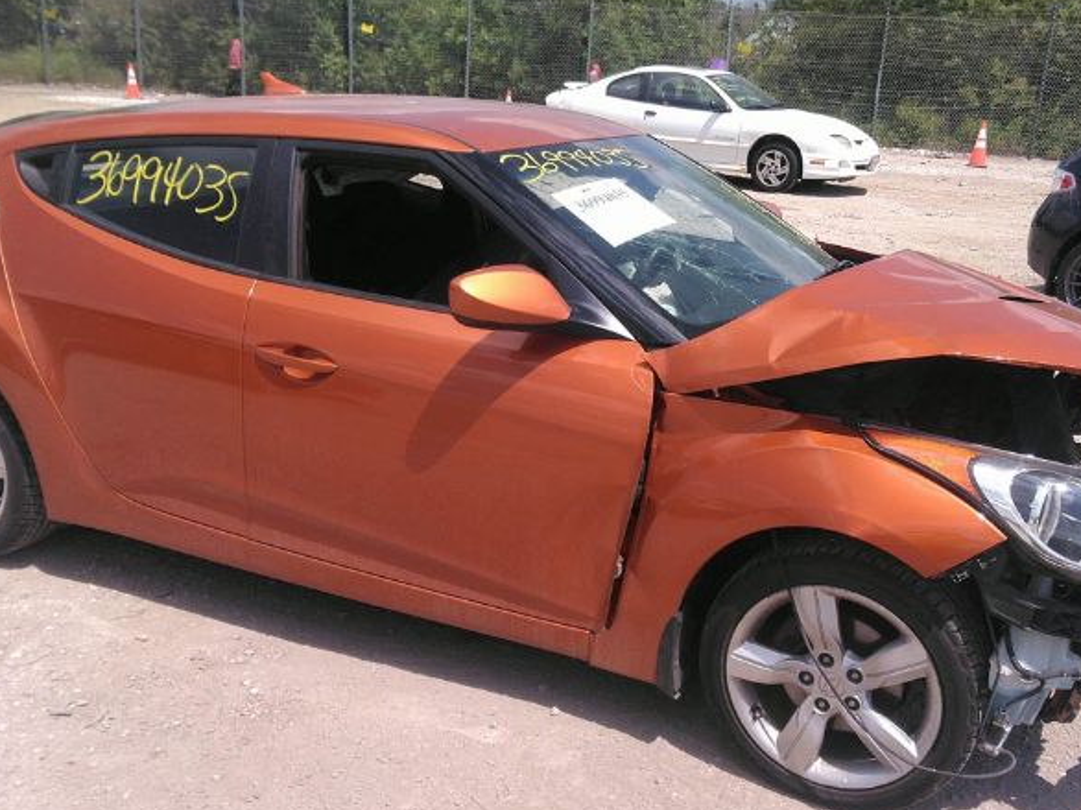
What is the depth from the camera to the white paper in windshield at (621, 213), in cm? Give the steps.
Edge pixels: (552, 194), (675, 222)
Real size across the view ≈ 37.4 cm
Size in the image = sqrt((675 - 552)^2 + (222 - 194)^2) = 126 px
Focal length ≈ 1150 px
Distance = focal length * real size / size in the image = 1150 * 37.4 / 126 = 341.3 cm
